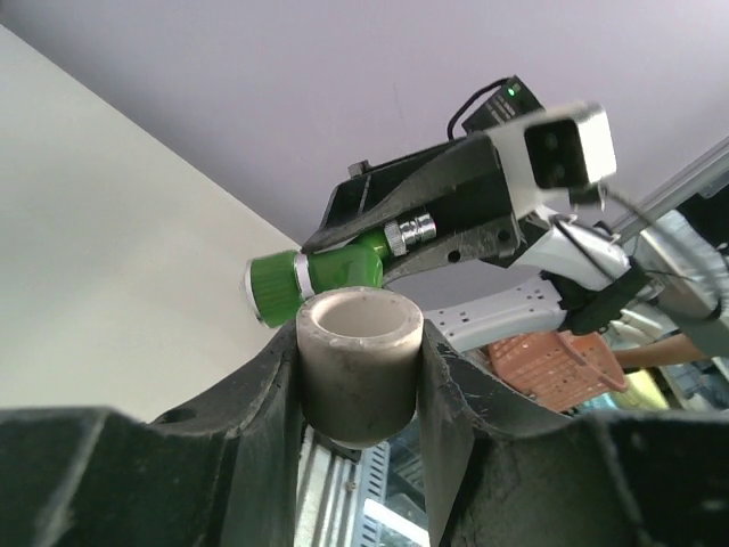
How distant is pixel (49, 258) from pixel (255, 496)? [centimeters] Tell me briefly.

From pixel (255, 496) to pixel (49, 258) it is 52.3 centimetres.

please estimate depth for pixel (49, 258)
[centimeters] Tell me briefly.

The distance from the camera to pixel (49, 258) is 47.6 centimetres.

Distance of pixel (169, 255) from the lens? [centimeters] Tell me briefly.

The camera sees pixel (169, 255) at a depth of 59.0 centimetres.

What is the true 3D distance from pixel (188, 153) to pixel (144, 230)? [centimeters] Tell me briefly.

The distance from pixel (188, 153) to pixel (144, 230) is 27.3 centimetres.

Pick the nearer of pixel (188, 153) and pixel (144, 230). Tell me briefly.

In the depth comparison of pixel (188, 153) and pixel (144, 230), the closer one is pixel (144, 230).

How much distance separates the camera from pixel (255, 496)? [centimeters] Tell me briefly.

Measured from the camera, pixel (255, 496) is 7.2 centimetres away.

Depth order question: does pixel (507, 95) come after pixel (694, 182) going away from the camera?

nope

